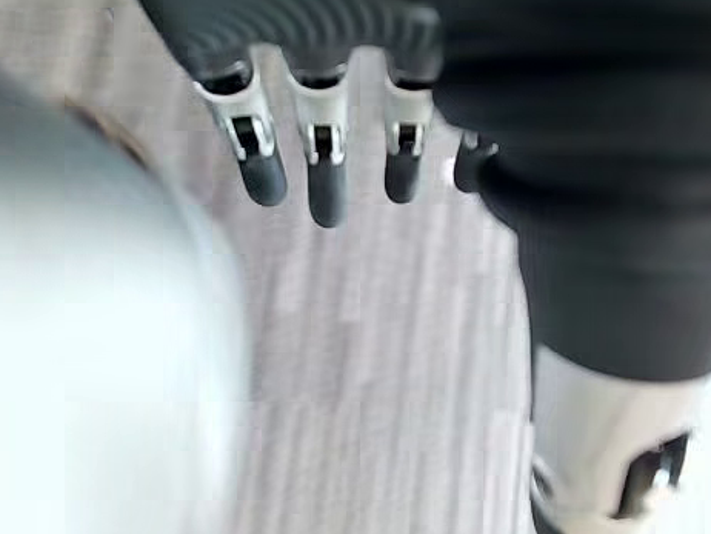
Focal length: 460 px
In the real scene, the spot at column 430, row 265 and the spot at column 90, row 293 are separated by 0.73 metres, point to point.
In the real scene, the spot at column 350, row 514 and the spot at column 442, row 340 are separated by 0.33 metres, point to point.
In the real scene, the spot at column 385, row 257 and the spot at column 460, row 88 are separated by 0.72 metres, point to point.
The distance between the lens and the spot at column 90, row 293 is 0.14 metres.
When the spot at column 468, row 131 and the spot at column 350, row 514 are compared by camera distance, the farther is the spot at column 350, row 514.
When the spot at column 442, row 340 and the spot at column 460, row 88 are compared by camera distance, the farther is the spot at column 442, row 340.
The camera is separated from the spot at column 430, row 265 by 0.84 metres.
